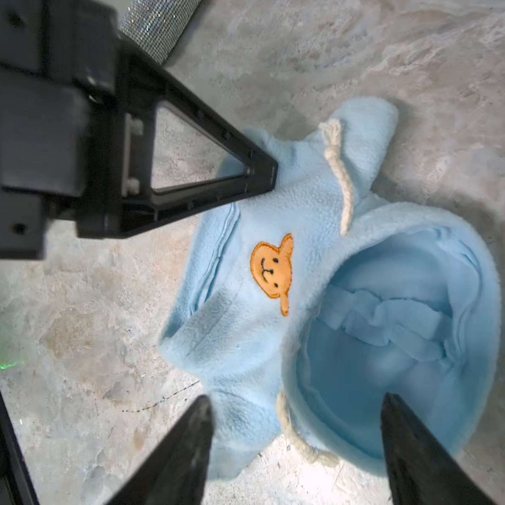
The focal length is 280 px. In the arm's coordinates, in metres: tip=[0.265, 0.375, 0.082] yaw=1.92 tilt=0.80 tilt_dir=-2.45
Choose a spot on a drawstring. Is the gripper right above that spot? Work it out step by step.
Drawstring: at (330, 128)
Where the gripper would land: (336, 378)
Gap right in the picture: about 0.012 m, ignoring height (the point only appears left of the landing spot because of the viewpoint)
Gap up in the picture: about 0.119 m
Picture right, in the arm's axes = (cos(yaw), sin(yaw)) = (cos(1.92), sin(1.92)) = (-0.342, 0.940)
Picture up, in the arm's axes = (-sin(yaw), cos(yaw)) = (-0.940, -0.342)
Move = gap right * picture right + gap up * picture up = 0.012 * (-0.342, 0.940) + 0.119 * (-0.940, -0.342) = (-0.116, -0.029) m
Target = tip + move = (0.265, 0.375) + (-0.116, -0.029) = (0.149, 0.346) m
Length of the move = sqrt((-0.116)^2 + (-0.029)^2) = 0.120 m
Lined up (within 0.02 m)? 0.120 >= 0.02, so no
